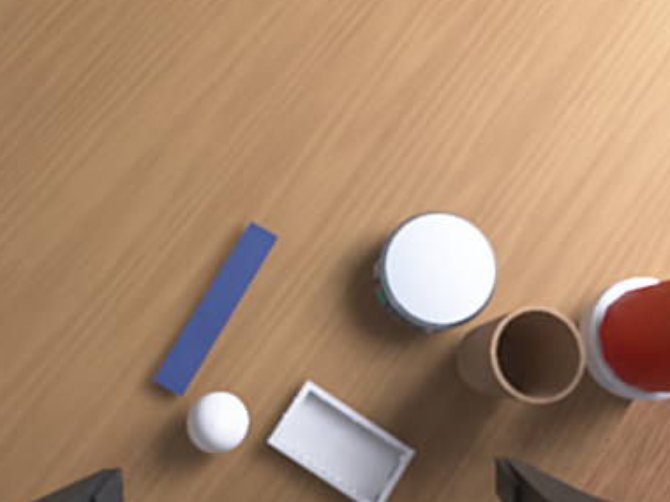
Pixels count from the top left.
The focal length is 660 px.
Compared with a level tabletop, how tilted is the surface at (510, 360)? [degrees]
0
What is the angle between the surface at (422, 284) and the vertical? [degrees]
90
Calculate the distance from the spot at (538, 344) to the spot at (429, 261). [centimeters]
9.6
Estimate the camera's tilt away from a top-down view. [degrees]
13
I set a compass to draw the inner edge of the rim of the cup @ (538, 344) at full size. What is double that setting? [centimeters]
5.4
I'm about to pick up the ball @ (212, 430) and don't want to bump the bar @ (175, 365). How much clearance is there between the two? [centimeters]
1.3
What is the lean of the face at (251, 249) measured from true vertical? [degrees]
90
